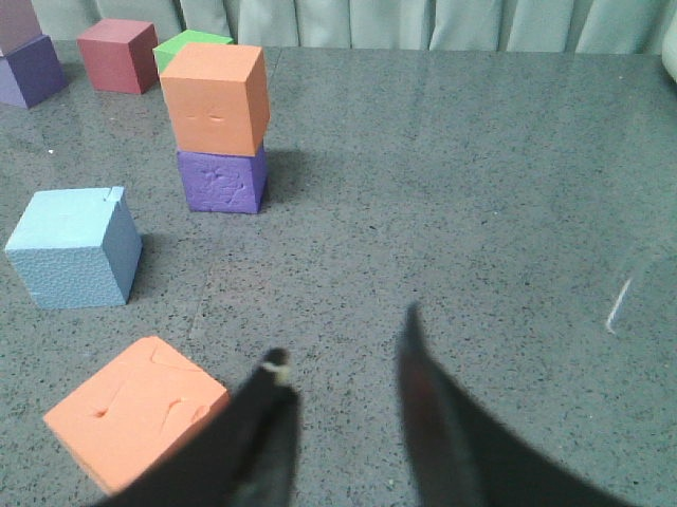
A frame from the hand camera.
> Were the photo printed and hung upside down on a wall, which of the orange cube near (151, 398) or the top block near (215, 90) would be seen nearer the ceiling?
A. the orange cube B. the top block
A. the orange cube
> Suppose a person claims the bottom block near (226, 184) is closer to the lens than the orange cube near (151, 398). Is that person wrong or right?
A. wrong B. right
A. wrong
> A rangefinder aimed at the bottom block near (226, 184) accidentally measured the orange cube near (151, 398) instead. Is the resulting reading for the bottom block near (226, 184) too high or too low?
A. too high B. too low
B. too low
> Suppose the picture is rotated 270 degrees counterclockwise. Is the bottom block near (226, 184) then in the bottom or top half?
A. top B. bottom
A. top
